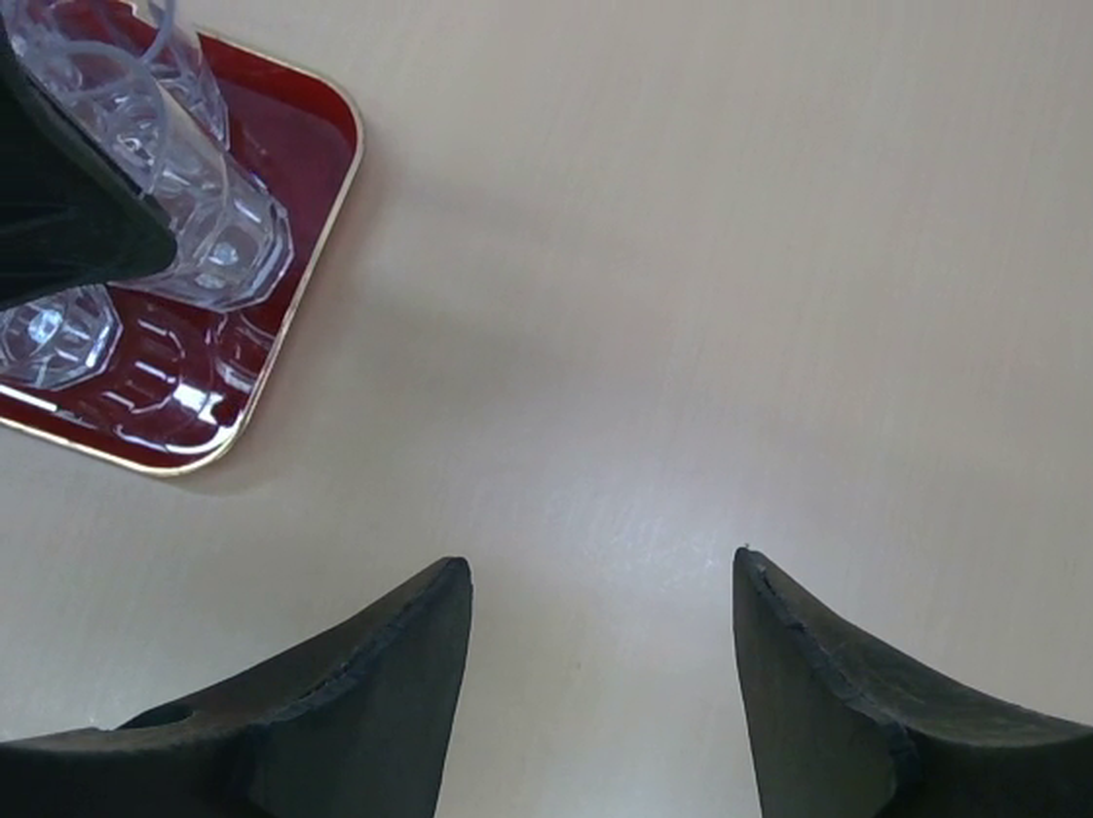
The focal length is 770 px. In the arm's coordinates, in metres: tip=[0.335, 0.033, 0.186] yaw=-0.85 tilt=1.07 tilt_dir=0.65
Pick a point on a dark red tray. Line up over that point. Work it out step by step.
Dark red tray: at (176, 398)
Where the gripper would land: (564, 596)
Offset right in the image ≈ -0.149 m
Offset up in the image ≈ 0.075 m
Image right, in the arm's axes = (cos(yaw), sin(yaw)) = (cos(-0.85), sin(-0.85)) = (0.660, -0.751)
Image up, in the arm's axes = (-sin(yaw), cos(yaw)) = (0.751, 0.660)
Move = offset right · image right + offset up · image up = -0.149 · (0.660, -0.751) + 0.075 · (0.751, 0.660) = (-0.042, 0.161) m
Goal = tip + move = (0.335, 0.033) + (-0.042, 0.161) = (0.293, 0.194) m
Distance to move = √((-0.042)² + 0.161²) = 0.166 m
Lined up to begin with (within 0.02 m)? 0.166 ≥ 0.02, so no
